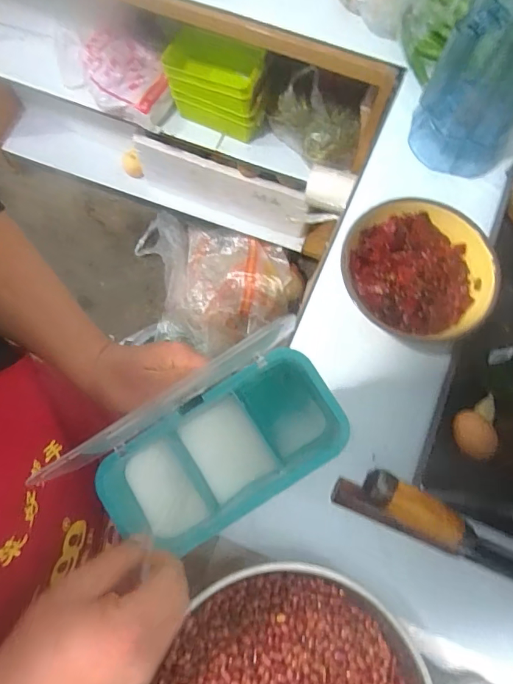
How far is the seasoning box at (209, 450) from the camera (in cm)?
35.5
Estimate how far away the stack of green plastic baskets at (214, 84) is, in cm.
96.1
